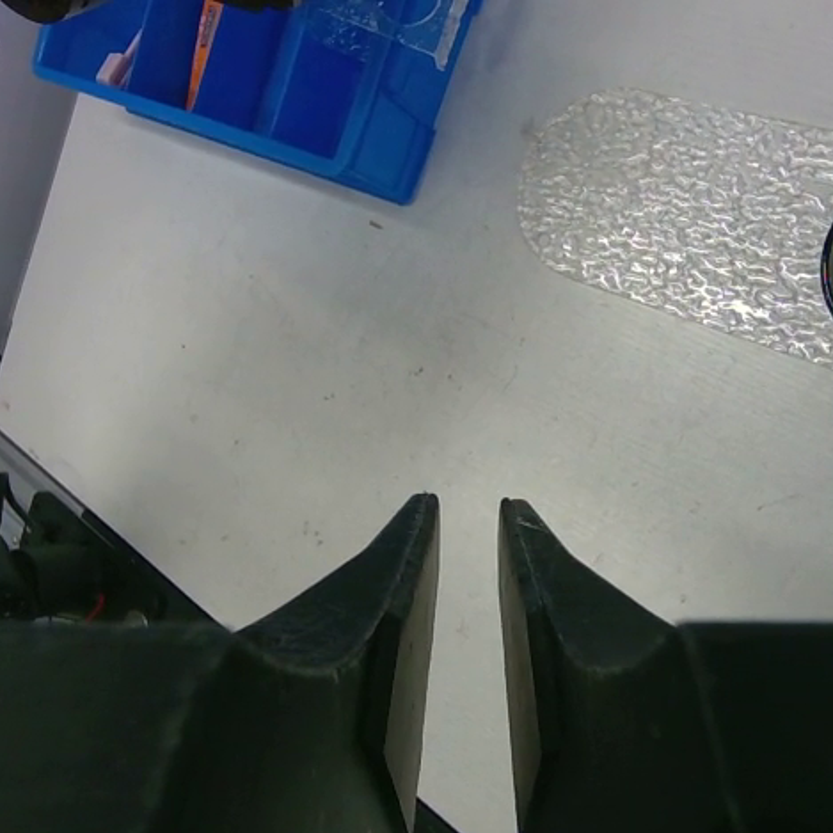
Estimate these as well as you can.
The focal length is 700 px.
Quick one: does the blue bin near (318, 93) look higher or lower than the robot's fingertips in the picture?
higher
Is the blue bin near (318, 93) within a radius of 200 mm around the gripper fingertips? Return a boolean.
false
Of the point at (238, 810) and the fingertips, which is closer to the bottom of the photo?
the point at (238, 810)
